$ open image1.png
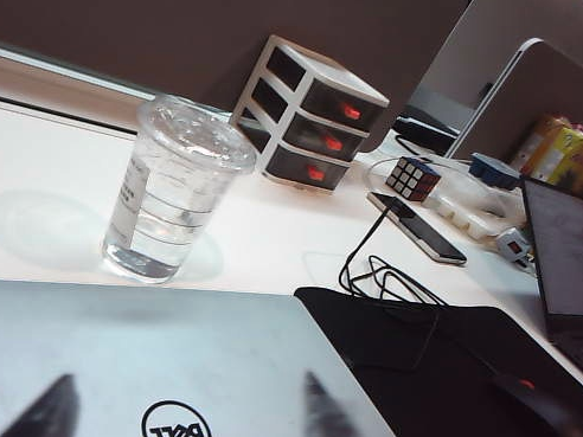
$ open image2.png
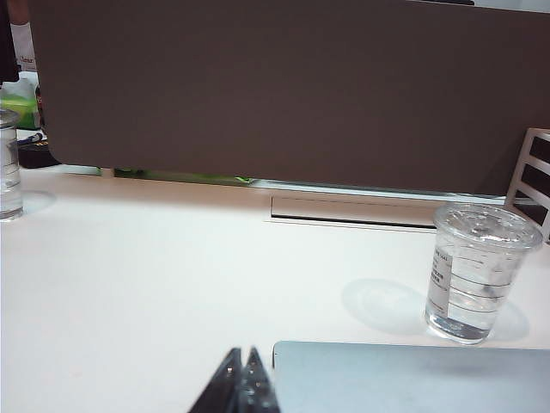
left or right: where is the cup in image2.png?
Right.

